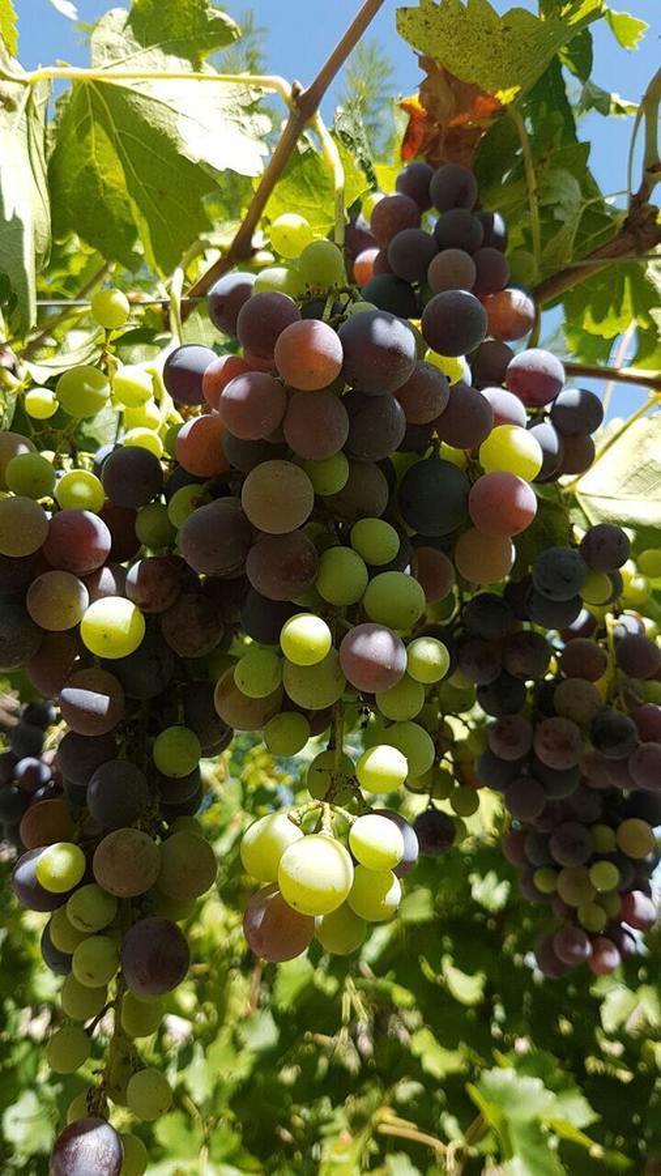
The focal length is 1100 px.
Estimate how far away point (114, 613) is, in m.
0.25
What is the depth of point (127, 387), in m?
0.30
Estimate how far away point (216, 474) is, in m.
0.26
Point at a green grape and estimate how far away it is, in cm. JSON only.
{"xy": [315, 874], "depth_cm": 20.5}
